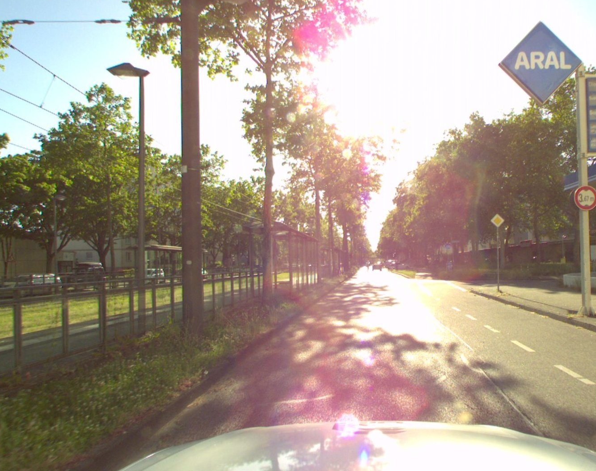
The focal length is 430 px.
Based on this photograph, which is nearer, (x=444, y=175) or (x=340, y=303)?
(x=340, y=303)

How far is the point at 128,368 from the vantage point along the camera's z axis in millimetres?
5540

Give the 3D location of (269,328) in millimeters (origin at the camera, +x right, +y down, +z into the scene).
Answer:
(-540, 1980, 9414)

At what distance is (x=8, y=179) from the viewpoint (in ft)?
116

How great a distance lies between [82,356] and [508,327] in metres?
8.03

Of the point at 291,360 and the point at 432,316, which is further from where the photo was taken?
the point at 432,316

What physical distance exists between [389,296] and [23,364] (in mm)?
14942

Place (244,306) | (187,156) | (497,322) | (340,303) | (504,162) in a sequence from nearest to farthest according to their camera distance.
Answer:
(187,156) < (497,322) < (244,306) < (340,303) < (504,162)

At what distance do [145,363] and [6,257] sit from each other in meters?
50.0

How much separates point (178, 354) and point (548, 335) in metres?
6.86

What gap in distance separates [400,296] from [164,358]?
1378 cm

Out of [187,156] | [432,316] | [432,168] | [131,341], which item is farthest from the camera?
[432,168]

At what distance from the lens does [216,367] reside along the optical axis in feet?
20.0

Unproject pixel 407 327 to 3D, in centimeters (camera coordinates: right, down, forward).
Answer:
(261, 213, 978)

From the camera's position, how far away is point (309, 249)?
797 inches

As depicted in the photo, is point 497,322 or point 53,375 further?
point 497,322

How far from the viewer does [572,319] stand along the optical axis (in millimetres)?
9258

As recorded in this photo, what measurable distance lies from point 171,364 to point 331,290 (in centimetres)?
1748

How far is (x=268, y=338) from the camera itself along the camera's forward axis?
859 cm

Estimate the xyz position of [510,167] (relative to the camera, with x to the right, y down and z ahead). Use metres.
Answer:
(17.51, -5.56, 33.60)

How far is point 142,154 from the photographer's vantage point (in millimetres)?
7875

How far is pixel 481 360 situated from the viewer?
20.5 feet

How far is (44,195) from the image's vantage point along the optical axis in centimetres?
3784
